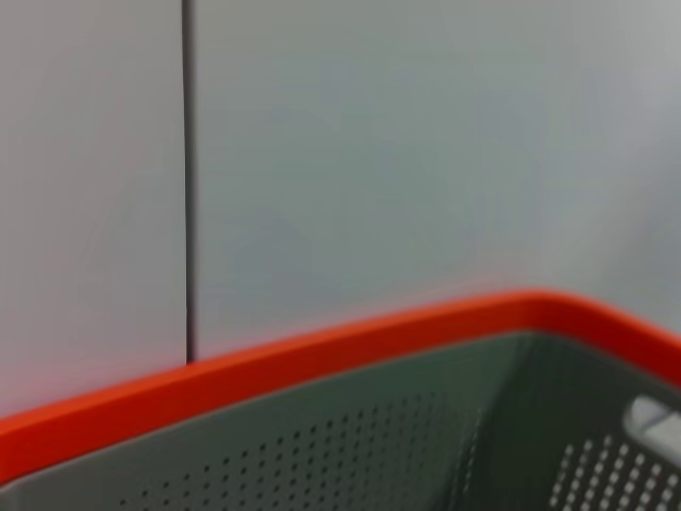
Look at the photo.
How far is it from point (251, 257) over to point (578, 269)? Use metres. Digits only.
0.259
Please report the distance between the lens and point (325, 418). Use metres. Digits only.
0.347
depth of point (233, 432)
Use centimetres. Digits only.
31.6
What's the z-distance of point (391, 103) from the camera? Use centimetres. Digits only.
30.1
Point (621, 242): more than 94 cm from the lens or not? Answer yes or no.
No
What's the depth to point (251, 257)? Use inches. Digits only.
11.5
